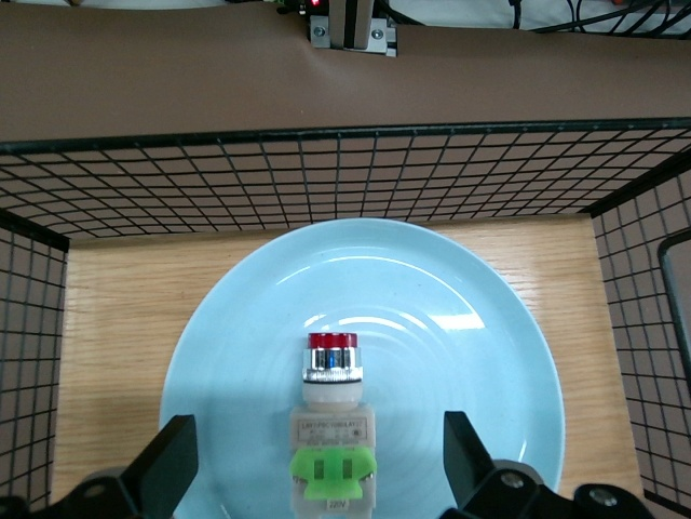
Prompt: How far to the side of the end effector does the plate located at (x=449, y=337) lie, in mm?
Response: About 61 mm right.

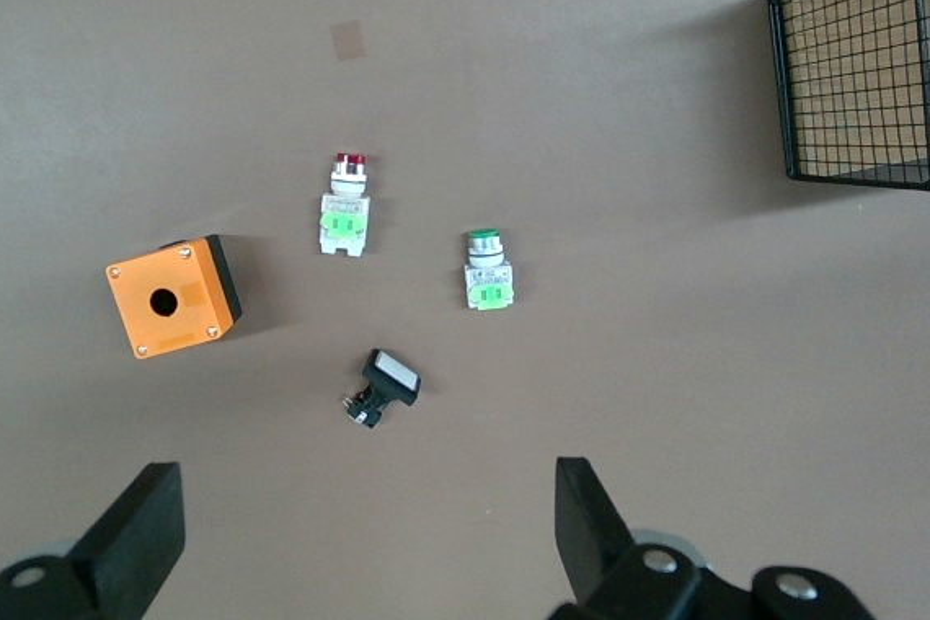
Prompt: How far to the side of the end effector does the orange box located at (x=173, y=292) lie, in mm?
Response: About 174 mm left.

